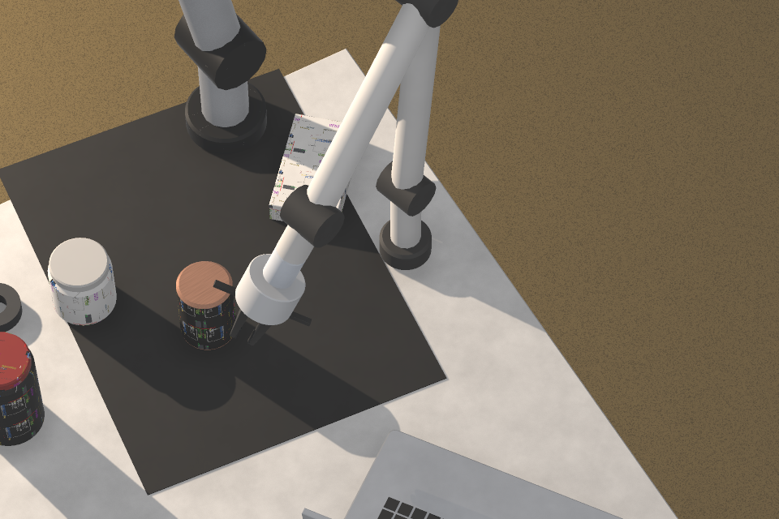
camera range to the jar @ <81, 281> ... 3.79 m.
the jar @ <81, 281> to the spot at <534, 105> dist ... 1.37 m.
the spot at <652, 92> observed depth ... 4.98 m.
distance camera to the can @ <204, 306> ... 3.76 m.
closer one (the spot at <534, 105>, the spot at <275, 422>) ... The spot at <275, 422>.
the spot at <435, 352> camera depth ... 3.85 m.
